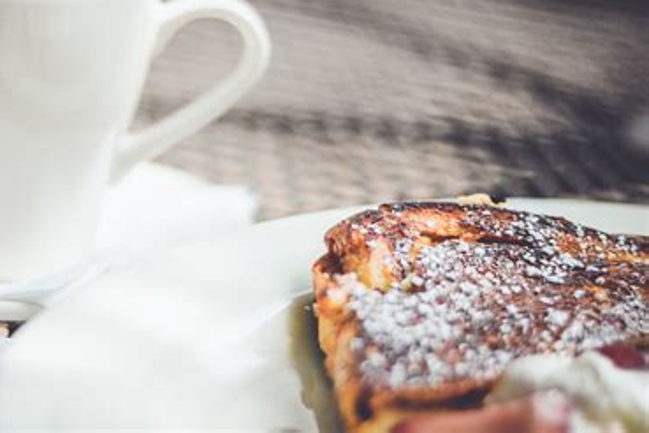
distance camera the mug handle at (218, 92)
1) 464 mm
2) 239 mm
1
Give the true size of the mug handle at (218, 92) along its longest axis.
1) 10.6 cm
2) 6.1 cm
2
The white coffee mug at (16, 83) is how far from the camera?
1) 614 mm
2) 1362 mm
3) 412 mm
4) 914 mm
3
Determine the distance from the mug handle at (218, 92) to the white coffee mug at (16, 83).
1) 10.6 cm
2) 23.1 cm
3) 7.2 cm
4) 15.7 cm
3
